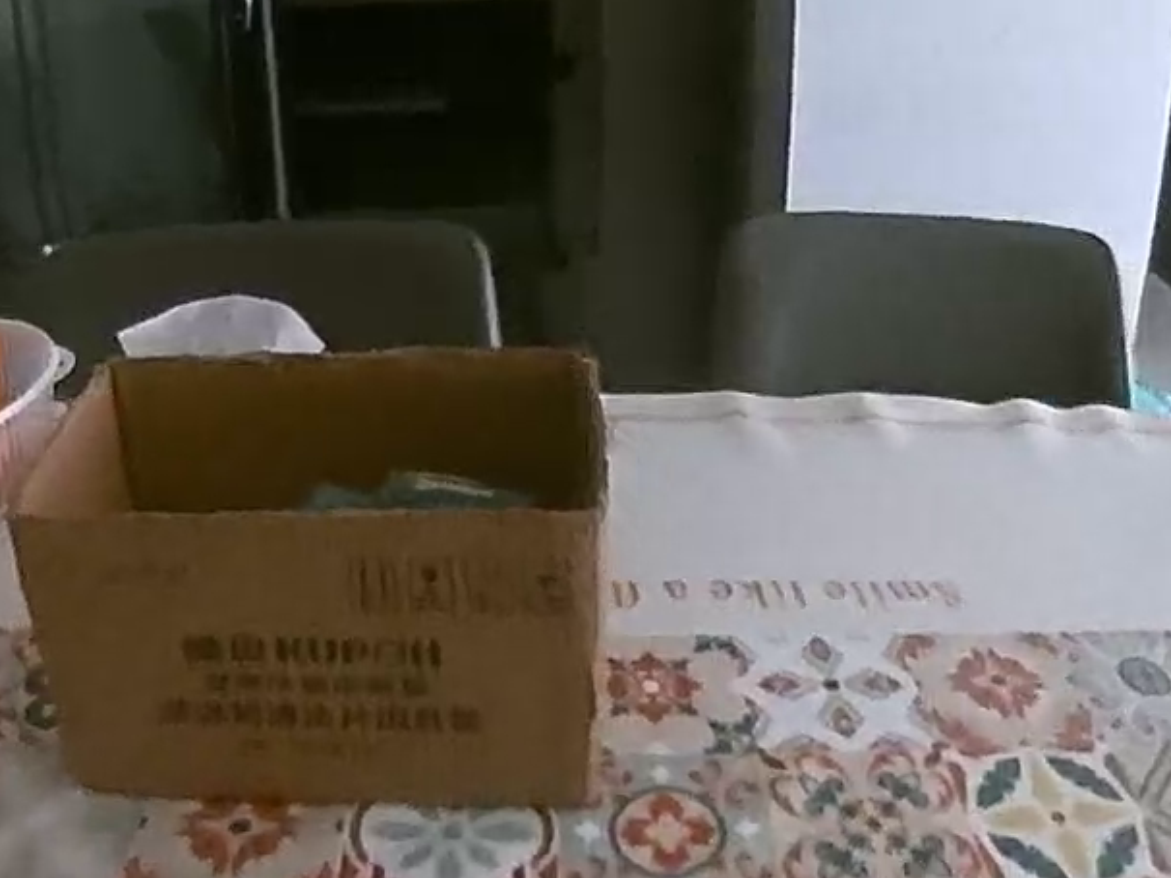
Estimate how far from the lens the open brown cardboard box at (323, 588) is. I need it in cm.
It's about 44.6 centimeters away.
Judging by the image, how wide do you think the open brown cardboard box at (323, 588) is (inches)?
Around 9.0 inches, I'd say.
